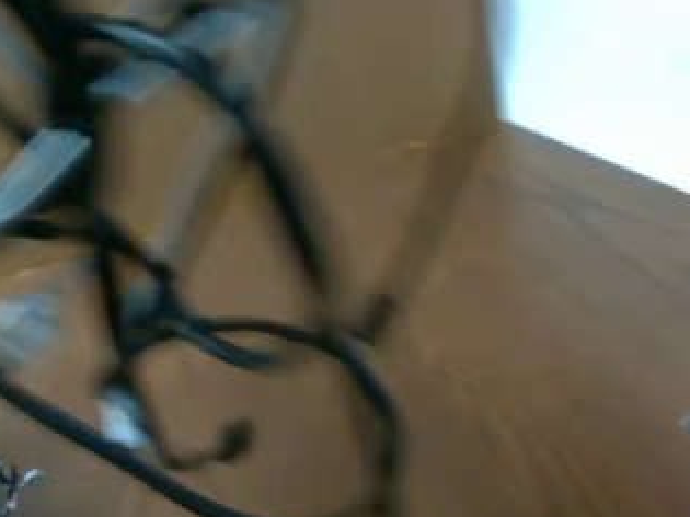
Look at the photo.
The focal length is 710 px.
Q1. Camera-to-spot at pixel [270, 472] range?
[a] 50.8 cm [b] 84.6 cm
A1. [a]

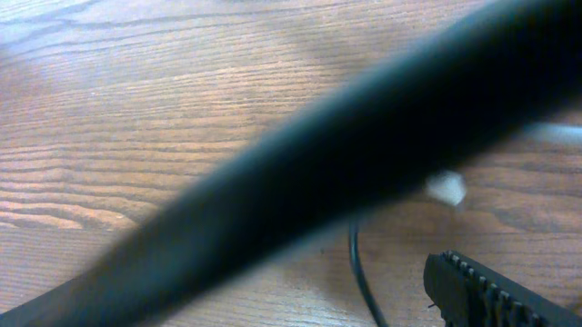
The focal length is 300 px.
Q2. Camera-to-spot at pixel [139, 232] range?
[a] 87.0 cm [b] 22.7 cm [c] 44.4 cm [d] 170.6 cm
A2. [b]

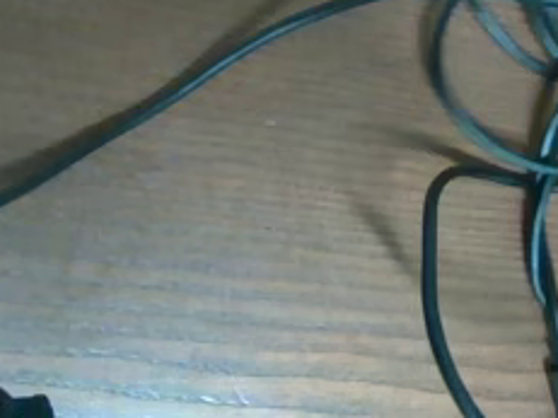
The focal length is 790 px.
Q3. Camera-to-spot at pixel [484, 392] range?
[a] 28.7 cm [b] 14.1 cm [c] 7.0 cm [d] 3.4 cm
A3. [a]

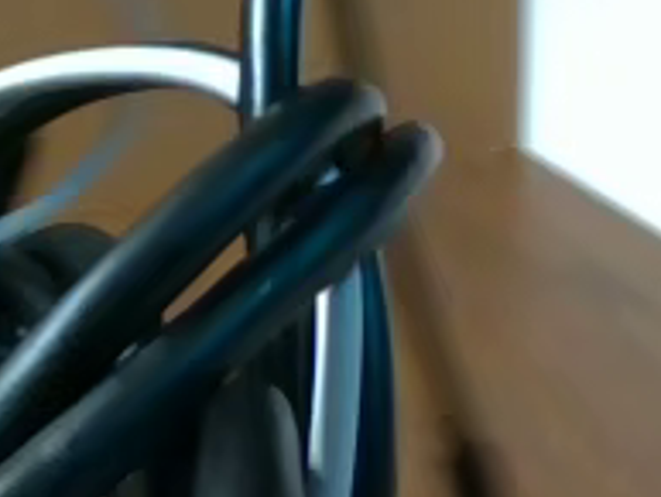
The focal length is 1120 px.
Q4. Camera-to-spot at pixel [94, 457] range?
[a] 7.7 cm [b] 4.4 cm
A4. [a]

